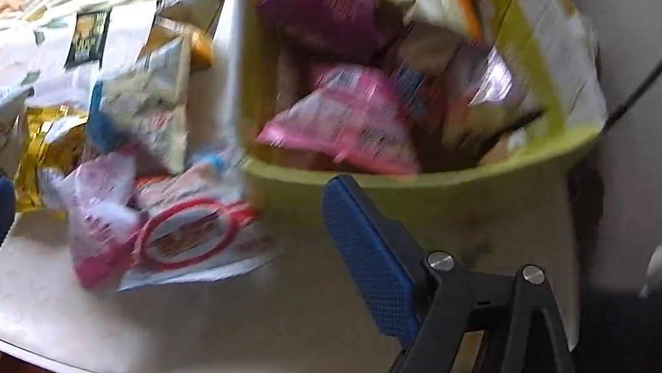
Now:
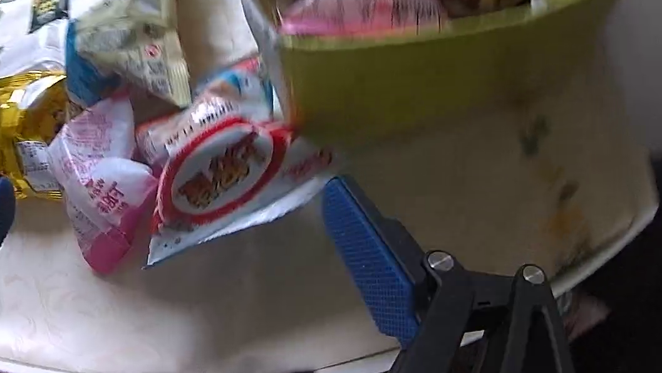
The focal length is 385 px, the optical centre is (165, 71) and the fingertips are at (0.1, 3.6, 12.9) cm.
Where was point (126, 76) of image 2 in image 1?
[135, 139]
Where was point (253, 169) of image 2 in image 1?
[211, 239]
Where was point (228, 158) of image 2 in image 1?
[195, 227]
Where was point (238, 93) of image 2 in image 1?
[217, 175]
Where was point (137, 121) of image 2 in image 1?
[138, 174]
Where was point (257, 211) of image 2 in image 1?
[207, 270]
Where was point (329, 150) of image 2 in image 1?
[275, 236]
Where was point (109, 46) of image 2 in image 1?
[126, 112]
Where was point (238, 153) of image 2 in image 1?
[202, 226]
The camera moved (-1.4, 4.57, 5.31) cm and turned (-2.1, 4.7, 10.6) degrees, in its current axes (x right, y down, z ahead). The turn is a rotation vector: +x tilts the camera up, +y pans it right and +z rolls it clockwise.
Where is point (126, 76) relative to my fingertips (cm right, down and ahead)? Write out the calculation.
In image 1: (135, 139)
Lens distortion: small
Corrected for the turn = (135, 139) rotated by (2.1, -4.7, -10.6) degrees = (115, 132)
Parallax in y = 132 - 76 = 56 px
Pixels from centre = 132 - 71 = 61 px
Depth = (focal length * move down - pixels from centre * move ahead) / parallax = (385 * 4.57 - 61 * 5.31) / 56 = (1759.45 - 323.91) / 56 = 1435.54 / 56 = 25.6 cm
Right of the camera = (x - centre x) * depth / focal length = (126 - 165) * 25.6 / 385 = -2.6 cm
Down from the camera = (y - centre y) * depth / focal length = (76 - 71) * 25.6 / 385 = 0.3 cm
From the fingertips = (right, down, depth) - fingertips = (-2.6, 0.3, 25.6) - (0.1, 3.6, 12.9) = (-2.7, -3.3, 12.7) cm
Between the fingers? no
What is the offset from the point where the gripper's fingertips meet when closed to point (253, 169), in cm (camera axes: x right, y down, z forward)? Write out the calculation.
In image 1: (211, 239)
Lens distortion: too large to triangulate
Depth by eye ≈ 18.2 cm
Right of the camera ≈ 4.3 cm
Down from the camera ≈ 4.8 cm
From the fingertips = (right, down, depth) - fingertips = (4.3, 4.8, 18.2) - (0.1, 3.6, 12.9) = (4.2, 1.2, 5.3) cm
Between the fingers? no
